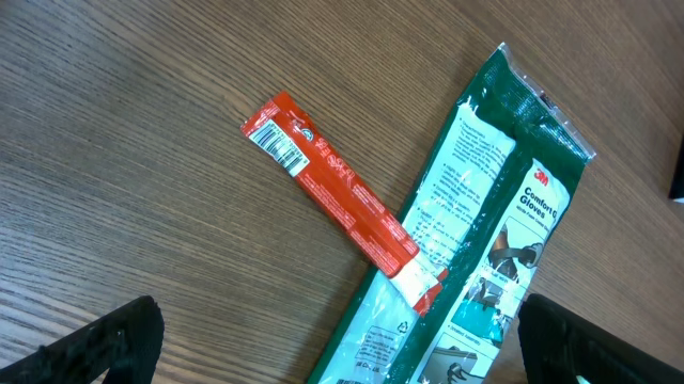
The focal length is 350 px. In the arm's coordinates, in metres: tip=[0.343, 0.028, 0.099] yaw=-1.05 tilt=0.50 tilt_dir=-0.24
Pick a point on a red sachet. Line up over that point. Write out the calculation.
Red sachet: pixel (342, 197)
Spot straight below the gripper: (271, 232)
Gap right in the picture ≈ 0.038 m
Gap up in the picture ≈ 0.021 m
Picture right, in the arm's axes = (cos(yaw), sin(yaw)) = (cos(-1.05), sin(-1.05)) = (0.498, -0.867)
Picture up, in the arm's axes = (-sin(yaw), cos(yaw)) = (0.867, 0.498)
Move = gap right * picture right + gap up * picture up = 0.038 * (0.498, -0.867) + 0.021 * (0.867, 0.498) = (0.037, -0.022) m
Target = tip + move = (0.343, 0.028) + (0.037, -0.022) = (0.380, 0.006) m
Length of the move = sqrt(0.037^2 + (-0.022)^2) = 0.043 m
Lined up already (within 0.02 m)? 0.043 >= 0.02, so no
